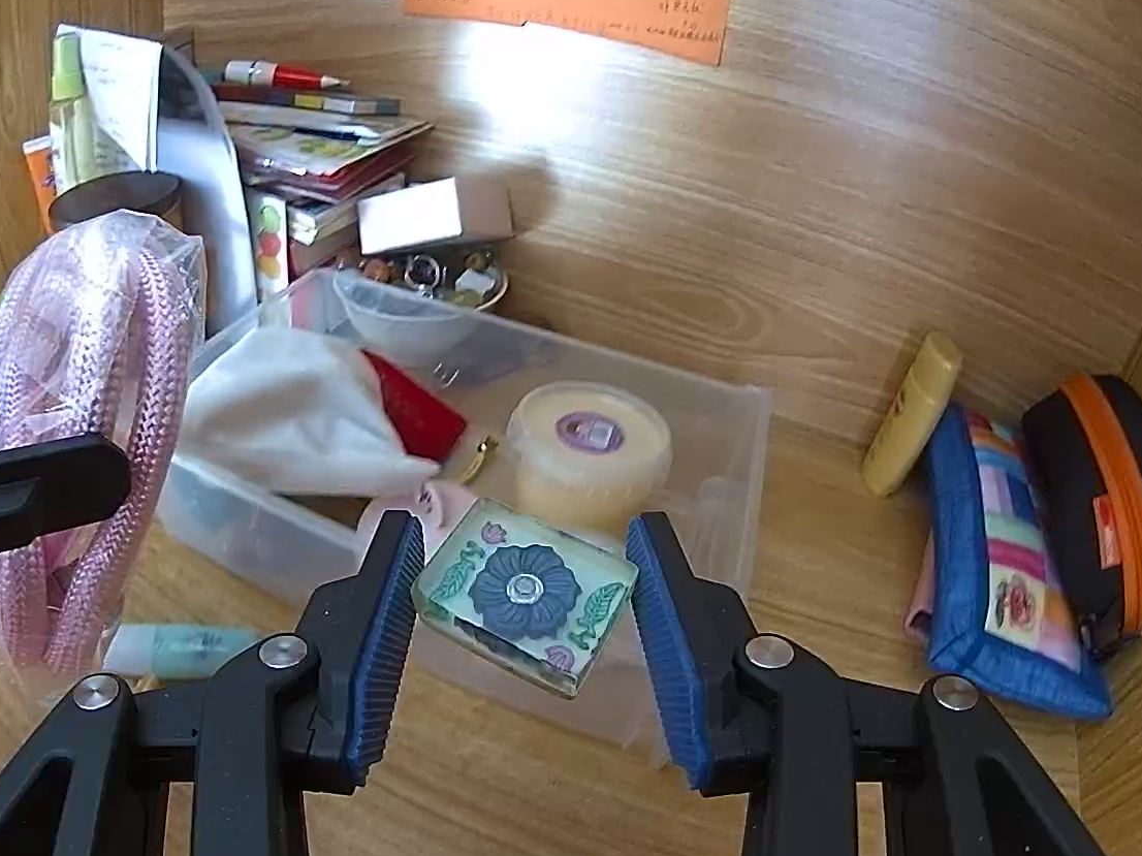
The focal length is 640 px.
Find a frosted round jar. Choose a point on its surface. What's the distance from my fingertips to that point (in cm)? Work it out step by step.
Where the fingertips would meet: at (524, 552), depth ≈ 12.9 cm
Frosted round jar: at (595, 450), depth ≈ 25.5 cm
Ahead = object depth − fingertip depth = 25.5 − 12.9 = 12.6 cm
Right of the fingertips ≈ 2.9 cm
Down from the fingertips ≈ -0.7 cm
Total distance = √(ahead² + right² + down²) = √(12.6² + 2.9² + (-0.7)²) = 12.9 cm
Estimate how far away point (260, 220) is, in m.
0.363
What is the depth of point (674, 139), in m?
0.356
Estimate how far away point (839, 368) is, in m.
0.378
